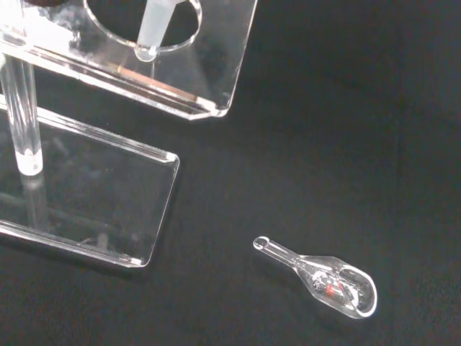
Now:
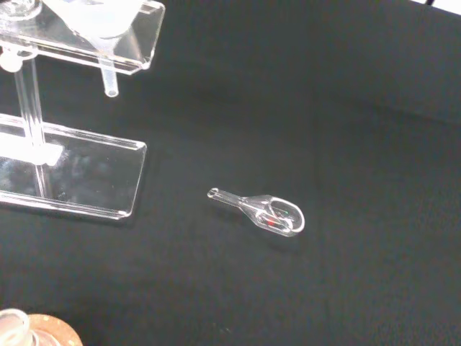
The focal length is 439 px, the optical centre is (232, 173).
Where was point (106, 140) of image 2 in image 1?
[126, 144]
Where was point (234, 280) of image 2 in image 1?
out of view
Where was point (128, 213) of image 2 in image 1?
[145, 263]
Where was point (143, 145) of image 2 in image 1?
[175, 158]
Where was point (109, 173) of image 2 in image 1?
[125, 195]
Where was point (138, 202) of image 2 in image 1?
[160, 243]
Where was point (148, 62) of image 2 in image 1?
[225, 109]
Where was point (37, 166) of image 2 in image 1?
[26, 178]
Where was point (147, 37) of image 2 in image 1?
[228, 53]
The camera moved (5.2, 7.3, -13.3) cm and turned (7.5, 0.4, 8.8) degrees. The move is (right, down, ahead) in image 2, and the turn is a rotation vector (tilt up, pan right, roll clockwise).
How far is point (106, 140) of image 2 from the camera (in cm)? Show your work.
In image 1: (126, 144)
Lens distortion: small
Corrected for the turn = (126, 144) rotated by (-7.5, -0.4, -8.8) degrees = (124, 218)
Shift in y = 218 - 140 = 78 px
Pixels from centre = 218 - 173 = 45 px
Depth = (focal length × move down - pixels from centre × move ahead) / shift = (439 × 7.3 - 45 × (-13.3)) / 78 = (3204.7 - (-598.5)) / 78 = 3803.2 / 78 = 48.8 cm
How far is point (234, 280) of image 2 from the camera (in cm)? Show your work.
In image 1: out of view, so can't triangulate
Estimated depth ≈ 42.7 cm
